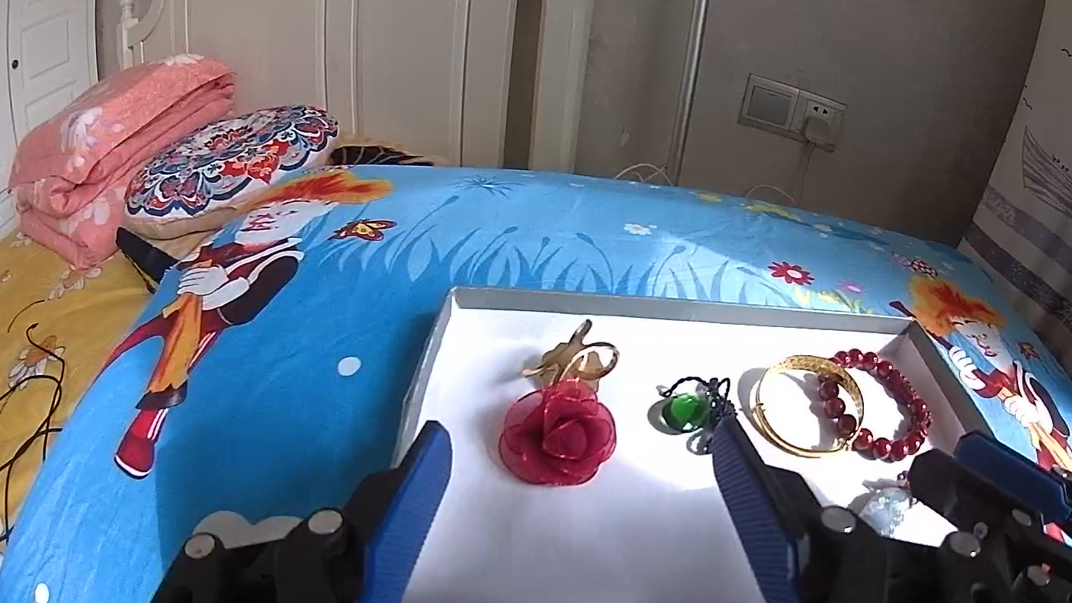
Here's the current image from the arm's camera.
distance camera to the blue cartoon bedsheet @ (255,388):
19.7 cm
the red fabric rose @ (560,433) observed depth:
17.3 cm
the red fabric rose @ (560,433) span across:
4.6 cm
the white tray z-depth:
15.6 cm
